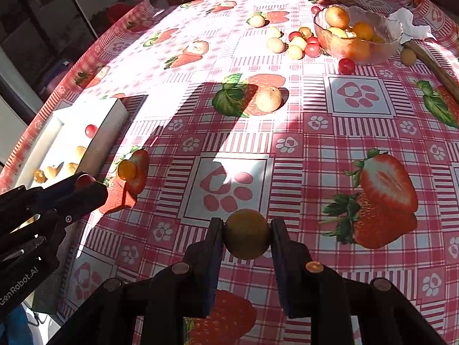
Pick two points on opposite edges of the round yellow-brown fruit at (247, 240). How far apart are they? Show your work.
True size ≈ 2.7 cm
Endpoints: (247, 208), (247, 260)
Size in the image = 260 - 208 = 52 px
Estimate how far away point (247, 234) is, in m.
0.105
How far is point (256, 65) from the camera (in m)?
0.281
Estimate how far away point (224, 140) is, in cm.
22.1
